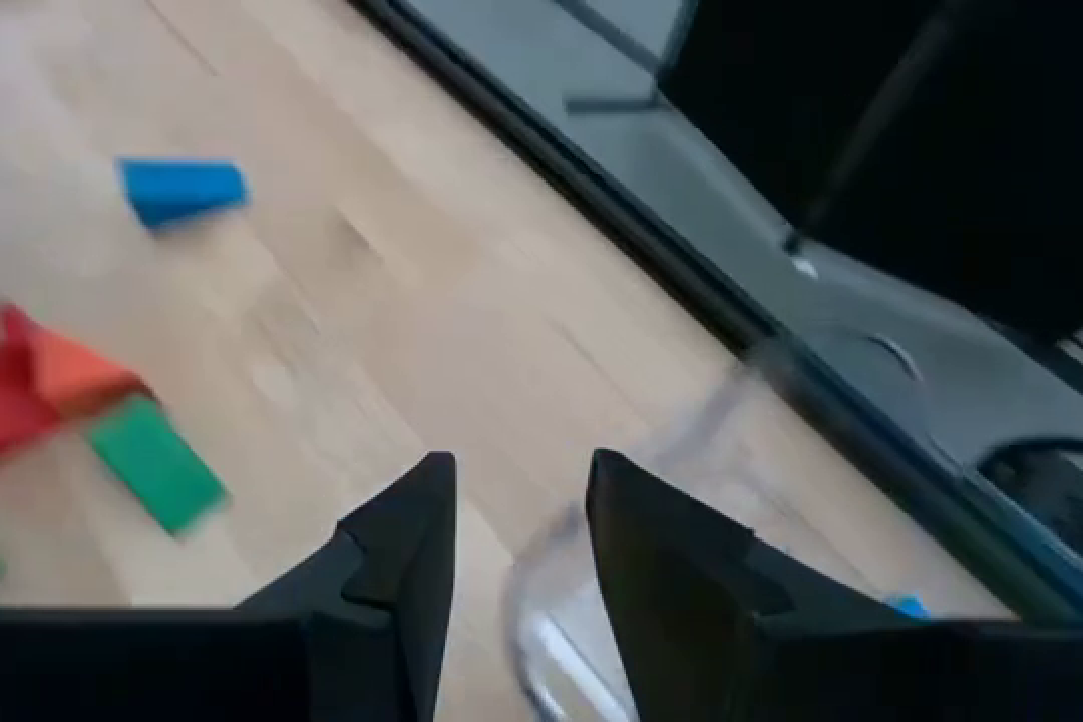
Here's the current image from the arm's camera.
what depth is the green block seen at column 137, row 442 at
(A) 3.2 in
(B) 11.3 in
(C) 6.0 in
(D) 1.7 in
B
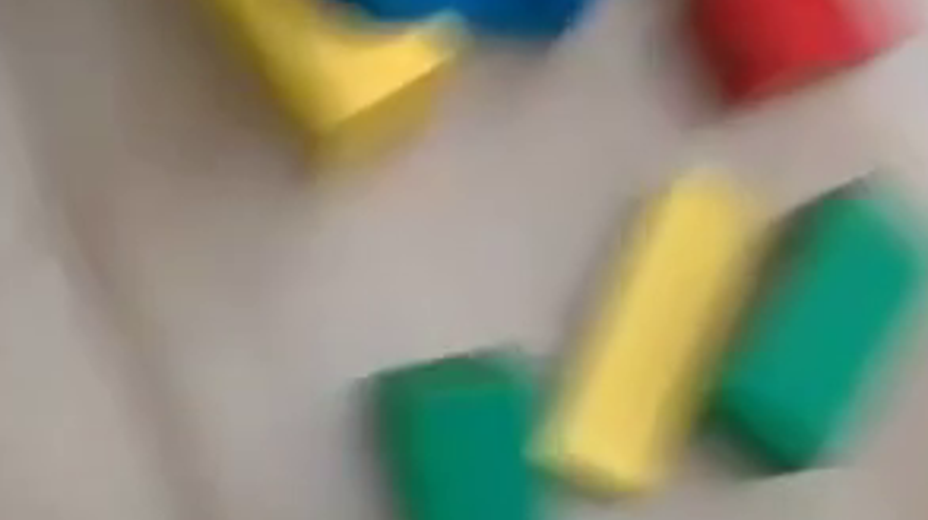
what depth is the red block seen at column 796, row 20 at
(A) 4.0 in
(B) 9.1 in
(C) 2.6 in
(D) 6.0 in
B
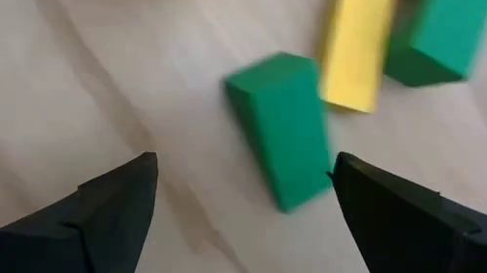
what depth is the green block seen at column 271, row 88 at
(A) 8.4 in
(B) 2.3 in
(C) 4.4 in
C
